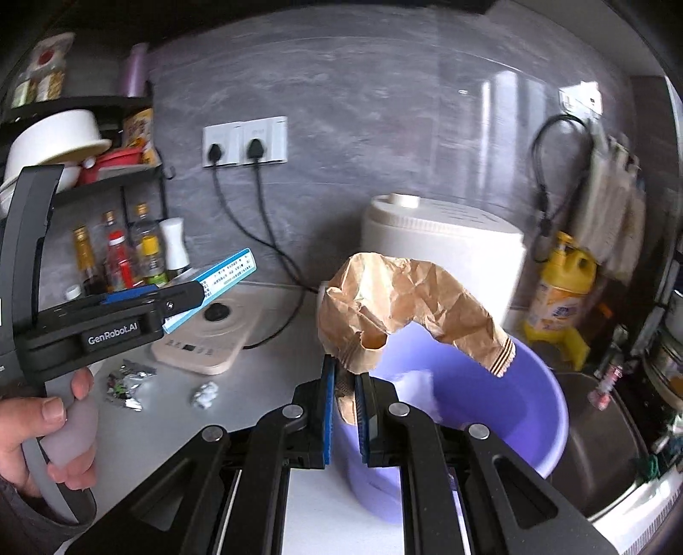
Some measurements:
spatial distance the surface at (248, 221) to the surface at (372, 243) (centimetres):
31.7
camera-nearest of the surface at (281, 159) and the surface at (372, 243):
surface at (372, 243)
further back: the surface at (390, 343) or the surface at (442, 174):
surface at (442, 174)
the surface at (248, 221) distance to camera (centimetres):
48.8
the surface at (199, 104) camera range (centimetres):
37.1
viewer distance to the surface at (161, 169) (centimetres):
41.8
